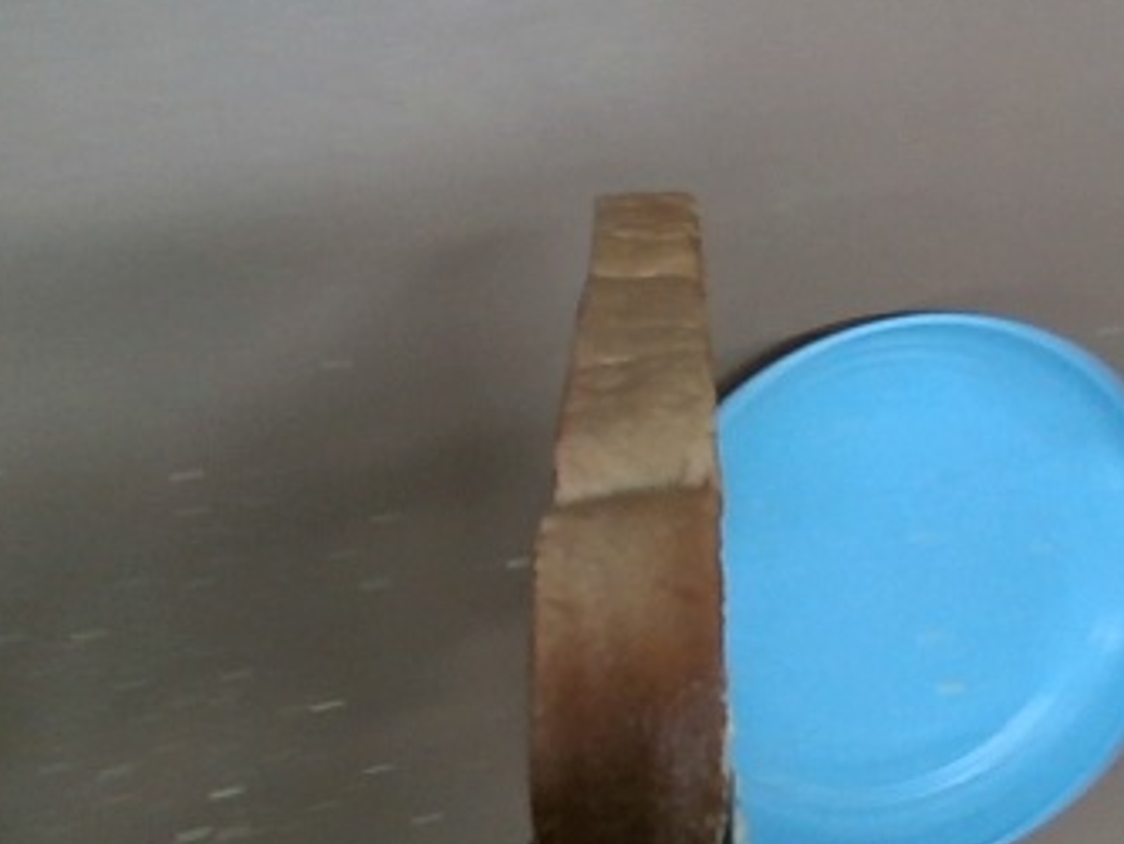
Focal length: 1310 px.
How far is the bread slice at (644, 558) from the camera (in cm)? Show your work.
Physical span ≈ 1.8 cm
Endpoints: (538, 558), (720, 558)
Span in pixels = 720 - 538 = 182 px
Distance = focal length · physical span / span in pixels = 1310 · 1.8 / 182 = 13.0 cm
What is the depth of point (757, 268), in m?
0.418
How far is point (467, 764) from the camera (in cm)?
42.8
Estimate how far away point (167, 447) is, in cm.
38.3
